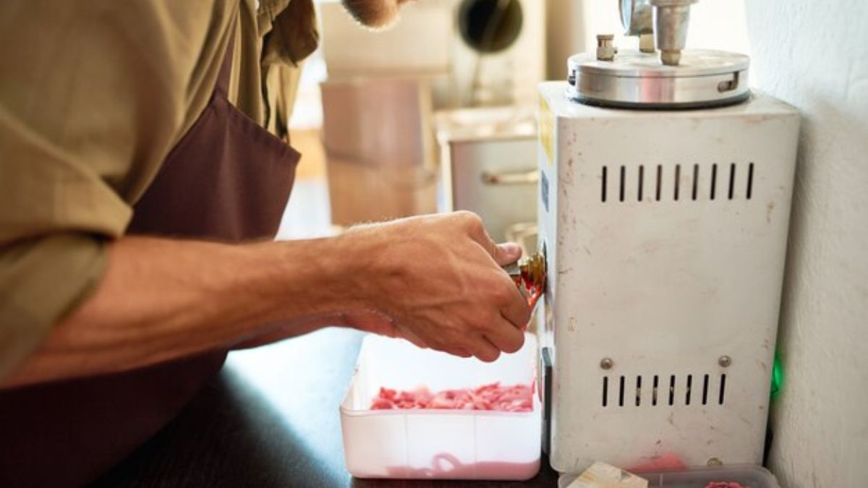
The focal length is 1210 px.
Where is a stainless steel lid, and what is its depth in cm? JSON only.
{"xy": [660, 79], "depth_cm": 100.1}
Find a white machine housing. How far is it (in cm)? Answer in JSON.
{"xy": [663, 276], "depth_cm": 104.6}
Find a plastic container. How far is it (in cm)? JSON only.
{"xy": [437, 428], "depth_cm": 112.0}
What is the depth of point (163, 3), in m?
0.97
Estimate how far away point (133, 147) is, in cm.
96.5
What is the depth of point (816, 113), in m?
1.01
